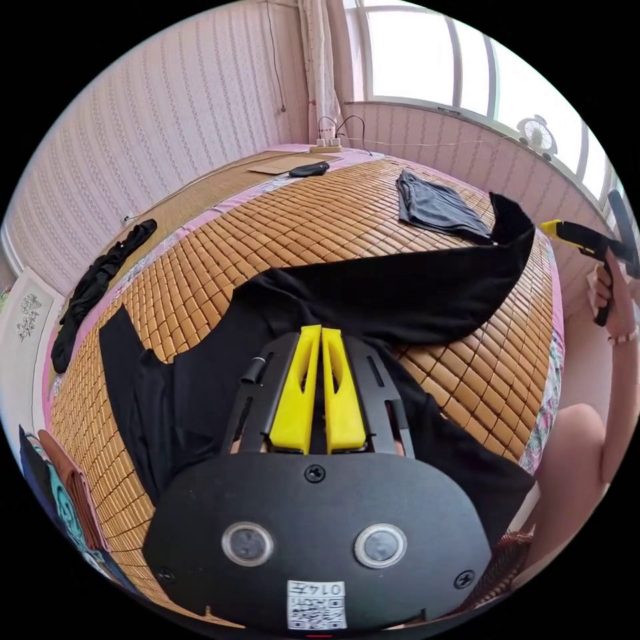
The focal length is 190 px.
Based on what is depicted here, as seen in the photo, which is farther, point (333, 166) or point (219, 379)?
point (333, 166)

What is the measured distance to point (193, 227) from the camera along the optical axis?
531 mm

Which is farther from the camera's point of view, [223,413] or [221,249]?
[221,249]

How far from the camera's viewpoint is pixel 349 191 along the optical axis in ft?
1.75

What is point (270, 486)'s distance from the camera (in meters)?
0.04

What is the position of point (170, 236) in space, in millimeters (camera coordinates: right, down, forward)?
(-590, -350, 535)

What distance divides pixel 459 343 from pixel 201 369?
41.3cm

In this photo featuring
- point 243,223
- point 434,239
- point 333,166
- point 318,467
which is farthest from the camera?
point 333,166

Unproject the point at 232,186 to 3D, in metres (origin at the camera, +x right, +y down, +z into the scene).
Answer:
(-0.447, -0.697, 0.715)

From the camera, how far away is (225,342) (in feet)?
0.93

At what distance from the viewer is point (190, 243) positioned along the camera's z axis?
0.47m

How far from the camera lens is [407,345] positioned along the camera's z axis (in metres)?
0.26

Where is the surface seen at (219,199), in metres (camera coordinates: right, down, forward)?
(-0.454, -0.558, 0.639)

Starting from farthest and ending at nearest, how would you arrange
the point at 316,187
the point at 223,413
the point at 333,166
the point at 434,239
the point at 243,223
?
the point at 333,166, the point at 316,187, the point at 243,223, the point at 434,239, the point at 223,413

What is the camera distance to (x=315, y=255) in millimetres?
375

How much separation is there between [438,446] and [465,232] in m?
0.50

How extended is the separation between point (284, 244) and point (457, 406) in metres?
0.45

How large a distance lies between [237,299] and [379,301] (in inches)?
9.84

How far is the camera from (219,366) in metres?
0.26

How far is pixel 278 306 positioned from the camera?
0.30 metres

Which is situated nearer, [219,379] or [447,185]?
[219,379]

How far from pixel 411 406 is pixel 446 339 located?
125 mm

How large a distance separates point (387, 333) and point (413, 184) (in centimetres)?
60.7
